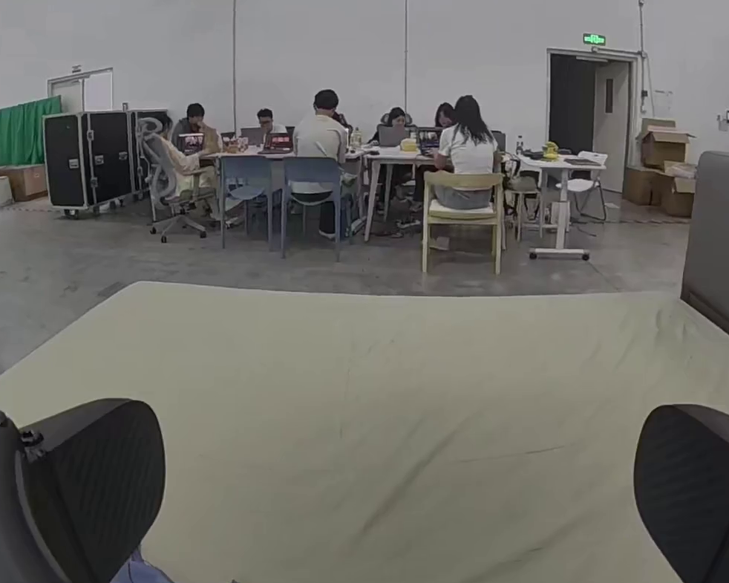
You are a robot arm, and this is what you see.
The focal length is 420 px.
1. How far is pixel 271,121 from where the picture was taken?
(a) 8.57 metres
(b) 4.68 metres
b
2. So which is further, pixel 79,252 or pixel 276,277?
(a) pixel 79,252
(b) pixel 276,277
a
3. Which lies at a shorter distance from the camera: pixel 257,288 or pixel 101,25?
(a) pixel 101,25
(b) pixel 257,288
b
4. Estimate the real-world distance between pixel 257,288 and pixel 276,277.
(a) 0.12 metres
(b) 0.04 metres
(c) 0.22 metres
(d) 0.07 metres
c
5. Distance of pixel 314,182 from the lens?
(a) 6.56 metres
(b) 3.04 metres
b
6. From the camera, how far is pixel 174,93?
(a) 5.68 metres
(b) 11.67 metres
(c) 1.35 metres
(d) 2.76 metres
a
